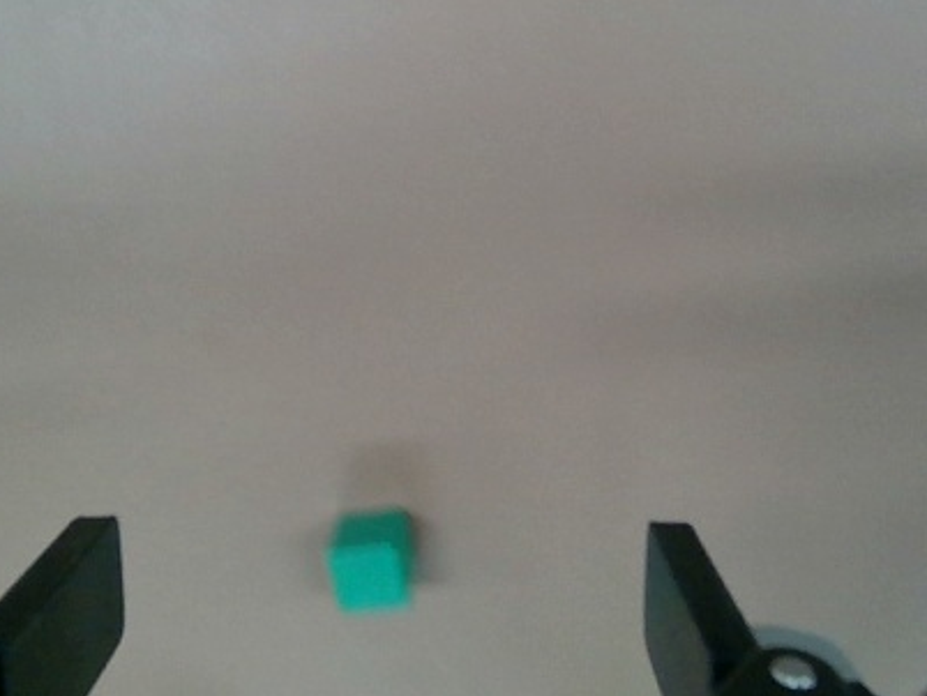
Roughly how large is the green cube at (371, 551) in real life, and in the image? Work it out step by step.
Real size ≈ 6.8 cm
Edge pixels: (371, 510), (371, 611)
Apparent size = 611 - 510 = 101 px
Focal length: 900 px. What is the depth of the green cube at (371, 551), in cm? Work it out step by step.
Distance from the camera = focal length * real size / apparent size = 900 * 6.8 / 101 = 60.6 cm
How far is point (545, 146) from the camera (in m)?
0.584
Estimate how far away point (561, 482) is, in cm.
63.7
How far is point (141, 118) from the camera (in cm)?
59.6
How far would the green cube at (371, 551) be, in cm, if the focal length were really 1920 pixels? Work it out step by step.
Distance from the camera = focal length * real size / apparent size = 1920 * 6.8 / 101 = 129.3 cm
